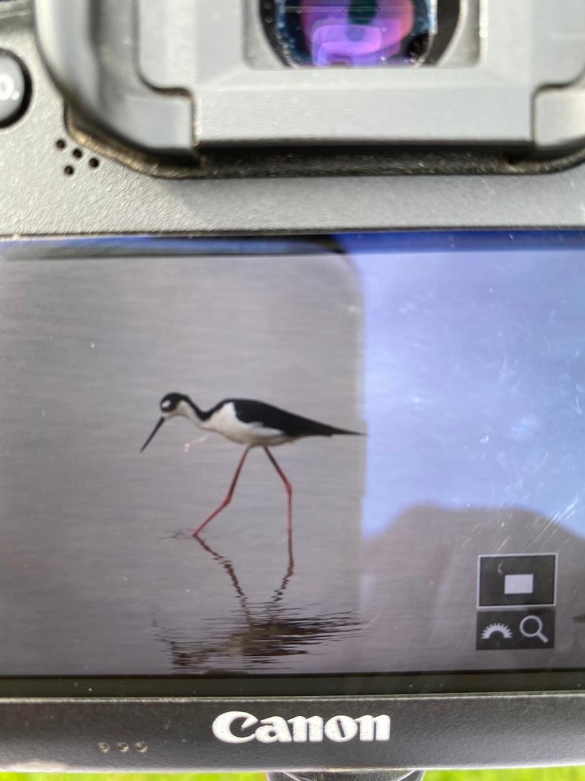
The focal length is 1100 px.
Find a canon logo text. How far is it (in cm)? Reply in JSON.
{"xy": [299, 727], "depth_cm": 11.1}
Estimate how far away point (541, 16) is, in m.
0.10
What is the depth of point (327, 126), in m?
0.10
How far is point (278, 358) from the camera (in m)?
0.10
